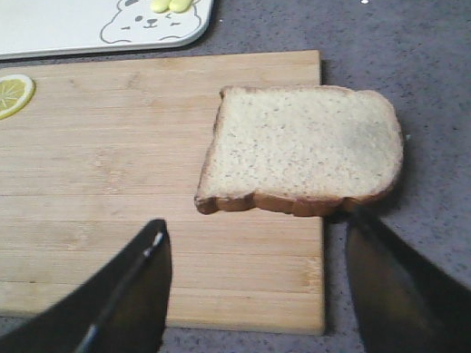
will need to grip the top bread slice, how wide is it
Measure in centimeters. 13.7 centimetres
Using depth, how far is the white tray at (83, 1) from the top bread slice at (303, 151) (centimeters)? 38.1 centimetres
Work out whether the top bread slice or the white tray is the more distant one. the white tray
